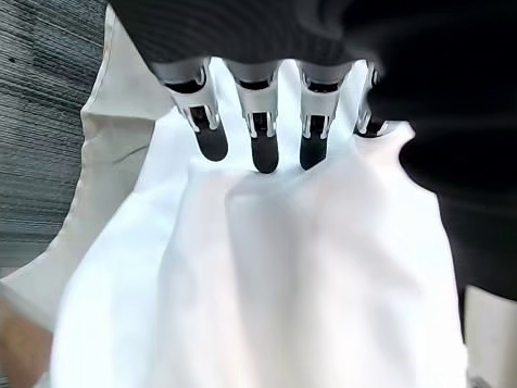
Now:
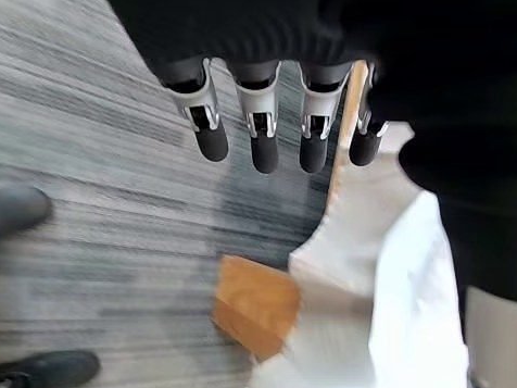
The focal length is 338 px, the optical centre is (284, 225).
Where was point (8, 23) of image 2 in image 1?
out of view
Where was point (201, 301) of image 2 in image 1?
out of view
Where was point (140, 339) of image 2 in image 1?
out of view
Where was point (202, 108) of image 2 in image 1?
on the gripper
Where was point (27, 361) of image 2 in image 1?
out of view
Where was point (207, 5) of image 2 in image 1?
on the gripper
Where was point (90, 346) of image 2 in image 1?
out of view
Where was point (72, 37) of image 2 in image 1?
out of view
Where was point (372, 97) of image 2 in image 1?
on the gripper
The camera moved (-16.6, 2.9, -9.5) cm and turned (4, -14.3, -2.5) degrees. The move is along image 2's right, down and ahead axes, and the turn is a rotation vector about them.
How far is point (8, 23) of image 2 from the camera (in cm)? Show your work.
In image 1: out of view, so can't triangulate
Estimated depth ≈ 46.7 cm
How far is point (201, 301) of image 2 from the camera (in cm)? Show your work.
In image 1: out of view, so can't triangulate
Estimated depth ≈ 67.5 cm
